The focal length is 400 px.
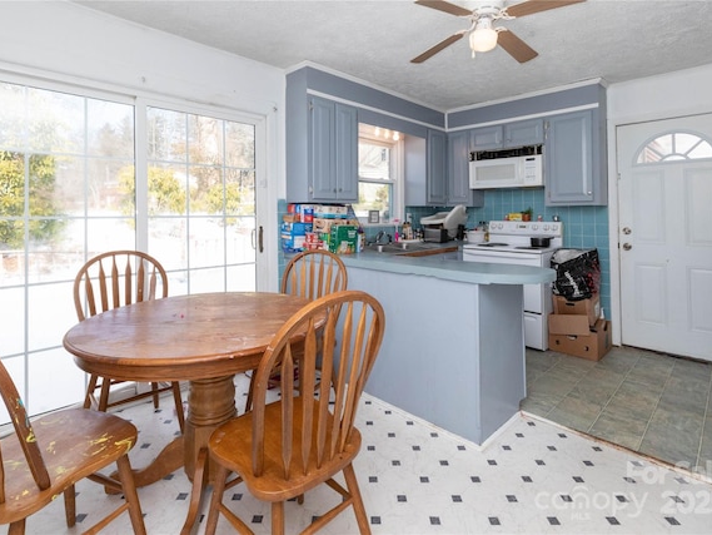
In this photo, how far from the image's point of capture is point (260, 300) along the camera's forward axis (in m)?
2.02

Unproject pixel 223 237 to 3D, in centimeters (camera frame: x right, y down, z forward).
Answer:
(-100, -23, 299)

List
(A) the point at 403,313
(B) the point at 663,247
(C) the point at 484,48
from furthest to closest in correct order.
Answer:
(B) the point at 663,247, (A) the point at 403,313, (C) the point at 484,48

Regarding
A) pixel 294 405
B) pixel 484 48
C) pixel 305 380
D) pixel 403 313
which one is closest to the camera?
pixel 305 380

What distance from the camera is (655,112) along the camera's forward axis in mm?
3370

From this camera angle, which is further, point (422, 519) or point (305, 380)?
point (422, 519)

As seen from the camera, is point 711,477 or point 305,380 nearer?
point 305,380

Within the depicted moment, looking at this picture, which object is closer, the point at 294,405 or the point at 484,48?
the point at 294,405

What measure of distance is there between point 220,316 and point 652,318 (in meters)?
3.67

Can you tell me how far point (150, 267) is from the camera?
2.64 metres

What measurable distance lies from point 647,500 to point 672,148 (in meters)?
2.96

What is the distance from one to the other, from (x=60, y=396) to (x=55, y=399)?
0.09 ft

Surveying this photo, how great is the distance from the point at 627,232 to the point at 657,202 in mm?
329

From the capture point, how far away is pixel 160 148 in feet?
8.75

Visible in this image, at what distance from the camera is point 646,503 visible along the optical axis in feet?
5.41

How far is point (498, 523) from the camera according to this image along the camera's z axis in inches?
60.8

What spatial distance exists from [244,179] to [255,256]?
602 millimetres

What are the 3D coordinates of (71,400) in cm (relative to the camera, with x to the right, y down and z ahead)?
(-173, 81, 241)

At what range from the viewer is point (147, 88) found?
98.6 inches

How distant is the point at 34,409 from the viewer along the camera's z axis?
2.27m

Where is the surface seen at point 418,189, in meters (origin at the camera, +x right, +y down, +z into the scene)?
(0.67, -0.84, 4.29)

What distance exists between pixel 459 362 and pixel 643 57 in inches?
109

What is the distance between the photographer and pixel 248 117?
9.99 ft
